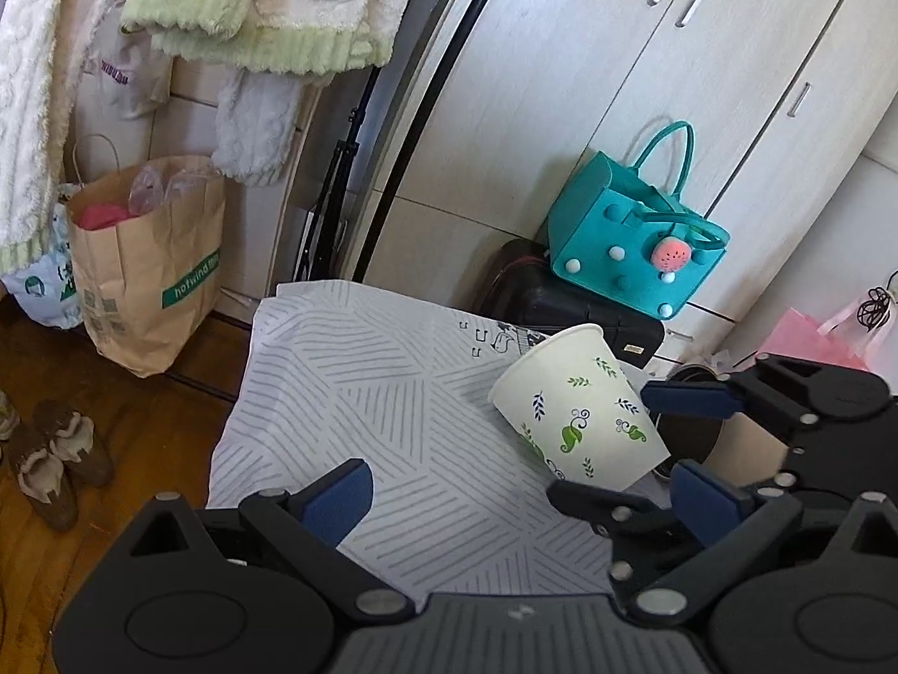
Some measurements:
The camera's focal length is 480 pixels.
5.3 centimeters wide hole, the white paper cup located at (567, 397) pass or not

no

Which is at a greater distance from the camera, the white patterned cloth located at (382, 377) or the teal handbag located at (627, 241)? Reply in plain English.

The teal handbag is the farther one.

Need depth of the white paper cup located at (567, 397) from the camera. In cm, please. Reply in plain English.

Depth: 22.6 centimeters.

